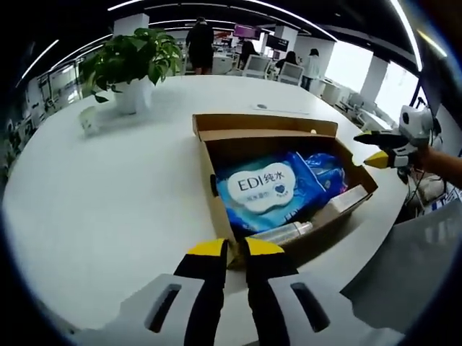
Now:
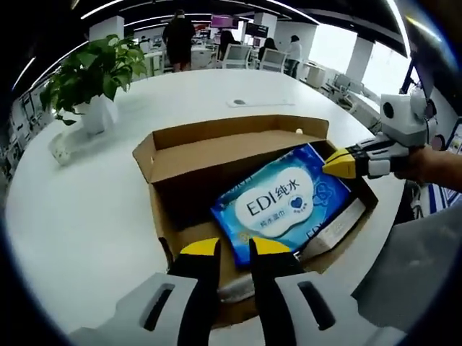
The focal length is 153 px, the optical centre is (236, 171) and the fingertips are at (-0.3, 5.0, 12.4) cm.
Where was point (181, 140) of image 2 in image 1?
[218, 126]
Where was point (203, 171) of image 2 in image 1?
[238, 143]
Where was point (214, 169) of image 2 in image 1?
[247, 142]
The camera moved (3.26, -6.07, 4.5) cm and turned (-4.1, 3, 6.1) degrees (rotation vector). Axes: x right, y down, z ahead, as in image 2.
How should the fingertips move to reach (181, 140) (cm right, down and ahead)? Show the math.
Match in image 1: (218, 126)
Lens distortion: small
With the camera's turn undone = (218, 126) rotated by (4.1, -3, -6.1) degrees = (204, 116)
Shift in y = 116 − 140 = -24 px
Pixels from centre = 116 − 171 = -55 px
Depth = (focal length × move down − pixels from centre × move ahead) ÷ shift = (153 × (-6.07) − (-55) × 4.5) ÷ (-24) = (-928.71 − (-247.5)) ÷ (-24) = -681.21 ÷ (-24) = 28.4 cm
Right of the camera ≈ -10.8 cm
Down from the camera ≈ -6.3 cm
From the fingertips = (right, down, depth) − fingertips = (-10.8, -6.3, 28.4) − (-0.3, 5.0, 12.4) = (-10.5, -11.3, 16.0) cm
Would closing now pinch that exact spot? no
